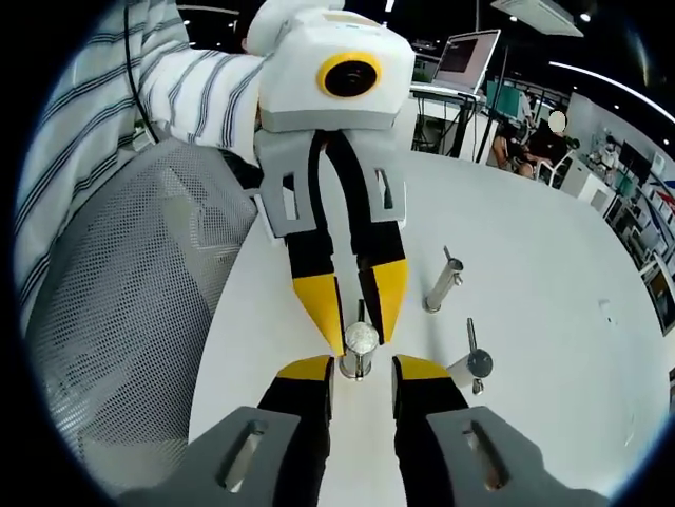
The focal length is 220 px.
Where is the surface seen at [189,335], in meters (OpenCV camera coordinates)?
(-0.173, 0.082, 0.181)

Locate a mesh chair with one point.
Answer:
(138, 318)

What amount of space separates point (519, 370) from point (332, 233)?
263 mm

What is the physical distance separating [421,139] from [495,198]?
2352mm

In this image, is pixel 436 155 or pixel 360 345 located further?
pixel 436 155

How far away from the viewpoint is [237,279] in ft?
0.71

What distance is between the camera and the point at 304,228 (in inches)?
4.19

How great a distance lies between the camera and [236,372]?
5.97 inches

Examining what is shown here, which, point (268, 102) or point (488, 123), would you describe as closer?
point (268, 102)

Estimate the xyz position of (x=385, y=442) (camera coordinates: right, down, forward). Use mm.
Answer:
(25, 136, 122)

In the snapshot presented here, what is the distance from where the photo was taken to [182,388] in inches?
5.77

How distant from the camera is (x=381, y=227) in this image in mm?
118

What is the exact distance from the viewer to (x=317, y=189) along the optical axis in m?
0.12

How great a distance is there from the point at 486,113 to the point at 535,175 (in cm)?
75.2

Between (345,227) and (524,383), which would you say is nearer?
(524,383)

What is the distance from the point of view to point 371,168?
0.394ft

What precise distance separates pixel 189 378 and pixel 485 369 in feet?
0.85

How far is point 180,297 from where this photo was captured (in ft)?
0.61
